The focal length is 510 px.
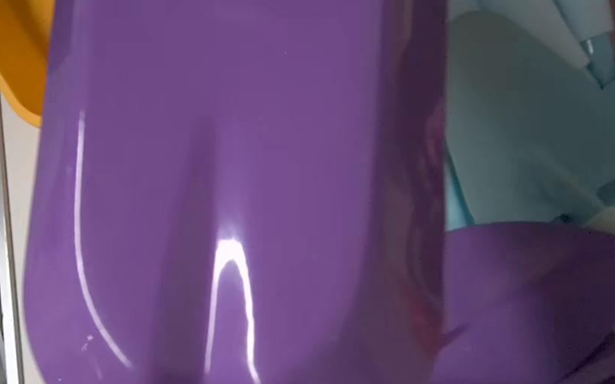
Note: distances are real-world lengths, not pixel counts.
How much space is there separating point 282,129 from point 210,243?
18mm

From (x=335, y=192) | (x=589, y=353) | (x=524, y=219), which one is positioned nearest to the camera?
(x=335, y=192)

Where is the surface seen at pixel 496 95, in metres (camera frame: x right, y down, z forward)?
(0.078, -0.037, 0.256)

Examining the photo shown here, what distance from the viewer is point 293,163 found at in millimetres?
72

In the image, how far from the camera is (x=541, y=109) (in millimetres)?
257

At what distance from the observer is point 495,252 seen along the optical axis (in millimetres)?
228

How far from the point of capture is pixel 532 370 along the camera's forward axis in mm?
218

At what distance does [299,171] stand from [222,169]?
0.01 meters

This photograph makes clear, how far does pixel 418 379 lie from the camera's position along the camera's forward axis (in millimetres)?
78

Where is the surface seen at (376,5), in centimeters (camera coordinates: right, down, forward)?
(0.8, -2.3, 7.8)

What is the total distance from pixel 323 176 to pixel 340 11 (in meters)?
0.02

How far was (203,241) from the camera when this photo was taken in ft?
0.23

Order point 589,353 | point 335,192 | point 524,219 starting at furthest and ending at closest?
1. point 524,219
2. point 589,353
3. point 335,192

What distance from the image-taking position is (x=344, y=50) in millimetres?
76

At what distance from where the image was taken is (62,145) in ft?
0.23

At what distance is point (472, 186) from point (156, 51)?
0.634 feet

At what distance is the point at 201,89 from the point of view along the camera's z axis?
7.4cm

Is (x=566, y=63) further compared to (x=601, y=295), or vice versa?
(x=566, y=63)

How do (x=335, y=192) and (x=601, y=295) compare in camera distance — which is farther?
(x=601, y=295)

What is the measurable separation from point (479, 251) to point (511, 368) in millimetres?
45

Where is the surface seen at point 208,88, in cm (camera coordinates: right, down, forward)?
(-1.5, -1.4, 7.4)

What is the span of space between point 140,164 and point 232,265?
0.02 meters
